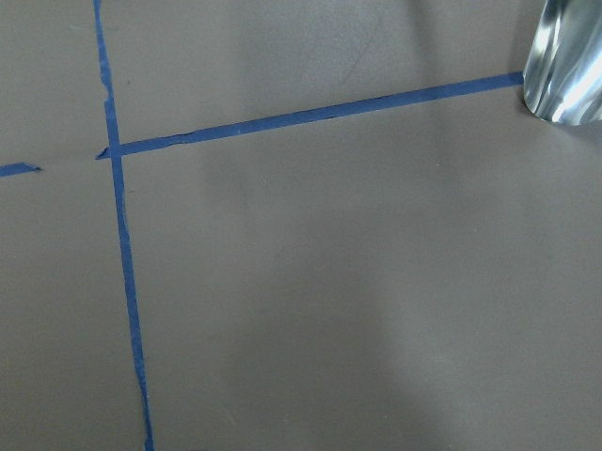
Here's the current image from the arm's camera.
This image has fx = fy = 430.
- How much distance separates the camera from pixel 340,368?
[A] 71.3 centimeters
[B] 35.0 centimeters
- B
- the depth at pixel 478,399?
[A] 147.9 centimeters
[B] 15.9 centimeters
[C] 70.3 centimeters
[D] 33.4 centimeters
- D
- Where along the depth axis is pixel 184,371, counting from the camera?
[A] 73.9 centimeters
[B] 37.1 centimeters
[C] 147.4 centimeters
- B
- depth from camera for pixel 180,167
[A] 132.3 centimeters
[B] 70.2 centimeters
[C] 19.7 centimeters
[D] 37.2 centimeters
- D
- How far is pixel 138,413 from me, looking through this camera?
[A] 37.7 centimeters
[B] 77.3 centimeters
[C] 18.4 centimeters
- A
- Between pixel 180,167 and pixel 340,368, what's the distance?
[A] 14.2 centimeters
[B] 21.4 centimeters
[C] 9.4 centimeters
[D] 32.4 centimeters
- B
